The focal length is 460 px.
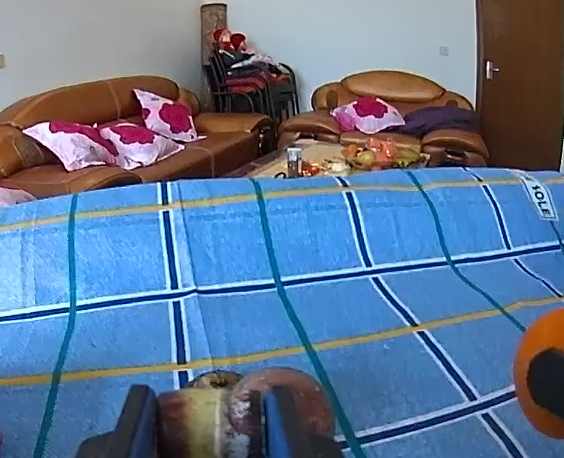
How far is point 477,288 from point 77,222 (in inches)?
12.79

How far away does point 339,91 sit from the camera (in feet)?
12.173

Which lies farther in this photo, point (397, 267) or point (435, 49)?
point (435, 49)

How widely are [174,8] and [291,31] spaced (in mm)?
1083

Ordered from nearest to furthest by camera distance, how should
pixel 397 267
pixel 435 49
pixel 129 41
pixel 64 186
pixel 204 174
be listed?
pixel 397 267 < pixel 64 186 < pixel 204 174 < pixel 129 41 < pixel 435 49

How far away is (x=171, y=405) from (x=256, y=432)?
23 millimetres

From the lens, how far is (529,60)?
351.5 centimetres

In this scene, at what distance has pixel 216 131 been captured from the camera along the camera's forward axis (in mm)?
3239

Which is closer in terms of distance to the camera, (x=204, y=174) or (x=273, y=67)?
(x=204, y=174)

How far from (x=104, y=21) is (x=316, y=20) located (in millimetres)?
1913

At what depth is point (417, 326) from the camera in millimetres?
298

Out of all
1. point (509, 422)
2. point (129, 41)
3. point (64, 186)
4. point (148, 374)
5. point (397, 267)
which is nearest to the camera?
point (509, 422)

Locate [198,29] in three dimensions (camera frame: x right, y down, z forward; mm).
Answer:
(-742, -1947, 4115)

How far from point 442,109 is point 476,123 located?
309 mm

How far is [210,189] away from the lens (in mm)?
382

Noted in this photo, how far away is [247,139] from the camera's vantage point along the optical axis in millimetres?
3116

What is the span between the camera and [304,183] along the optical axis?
397mm

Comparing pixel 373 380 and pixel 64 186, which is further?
pixel 64 186

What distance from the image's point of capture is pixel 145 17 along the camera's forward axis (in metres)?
3.363

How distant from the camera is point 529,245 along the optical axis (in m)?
0.413

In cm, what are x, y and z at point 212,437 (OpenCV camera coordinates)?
(-1.6, 5.2, 10.5)

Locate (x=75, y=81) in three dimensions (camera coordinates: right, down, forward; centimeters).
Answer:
(-133.7, -102.7, 275.6)

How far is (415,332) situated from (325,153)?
78.05 inches
